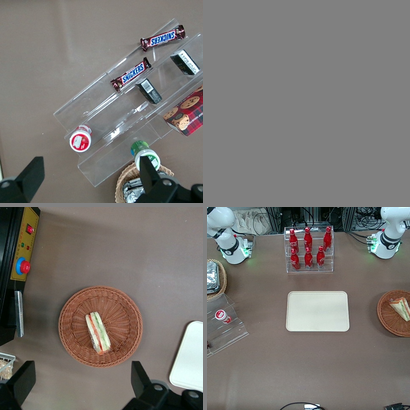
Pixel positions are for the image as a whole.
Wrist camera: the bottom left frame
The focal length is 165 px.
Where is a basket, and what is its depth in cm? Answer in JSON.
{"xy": [125, 317], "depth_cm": 59.8}
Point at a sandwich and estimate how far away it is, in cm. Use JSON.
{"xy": [98, 333], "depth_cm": 54.2}
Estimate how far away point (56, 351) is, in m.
0.655
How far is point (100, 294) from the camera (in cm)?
58.7
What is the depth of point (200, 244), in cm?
55.6
